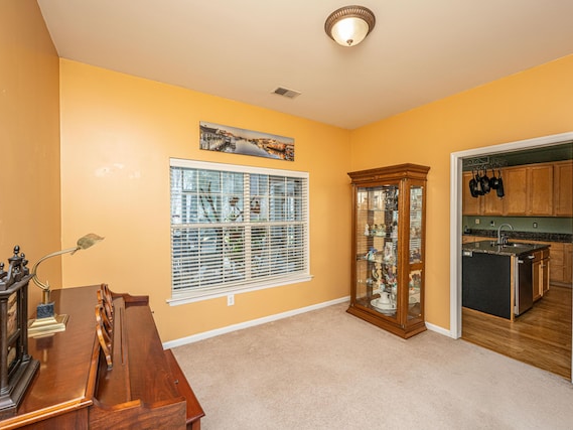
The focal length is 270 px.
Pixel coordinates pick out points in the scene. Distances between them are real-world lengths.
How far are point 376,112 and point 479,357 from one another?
3081mm

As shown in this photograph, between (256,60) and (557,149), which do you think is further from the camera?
(557,149)

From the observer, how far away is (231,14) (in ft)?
6.27

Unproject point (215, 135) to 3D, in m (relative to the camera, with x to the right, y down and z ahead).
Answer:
(-0.83, -0.93, 3.22)

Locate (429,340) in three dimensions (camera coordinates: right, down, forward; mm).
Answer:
(1632, 1431, 3003)

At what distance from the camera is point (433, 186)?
328cm

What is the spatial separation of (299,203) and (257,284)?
1279mm

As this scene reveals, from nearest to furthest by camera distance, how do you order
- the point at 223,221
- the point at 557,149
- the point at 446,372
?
the point at 446,372, the point at 223,221, the point at 557,149

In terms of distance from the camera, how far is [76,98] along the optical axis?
2.55 m

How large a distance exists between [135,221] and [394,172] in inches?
115

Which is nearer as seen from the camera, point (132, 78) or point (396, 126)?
point (132, 78)

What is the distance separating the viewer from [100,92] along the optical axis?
2.65 m

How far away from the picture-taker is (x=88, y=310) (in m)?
1.55

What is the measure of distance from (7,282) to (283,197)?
3.13 meters

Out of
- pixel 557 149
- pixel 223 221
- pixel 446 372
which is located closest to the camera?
pixel 446 372

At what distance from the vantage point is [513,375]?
233cm

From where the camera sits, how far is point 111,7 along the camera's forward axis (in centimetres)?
189

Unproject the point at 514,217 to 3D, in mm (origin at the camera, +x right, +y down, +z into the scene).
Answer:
(5002, 45, 5706)

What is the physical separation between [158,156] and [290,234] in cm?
191

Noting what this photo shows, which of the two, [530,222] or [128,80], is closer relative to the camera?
[128,80]

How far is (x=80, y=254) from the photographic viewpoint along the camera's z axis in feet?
8.54

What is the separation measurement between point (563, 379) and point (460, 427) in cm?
131

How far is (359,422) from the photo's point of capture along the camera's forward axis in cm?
186
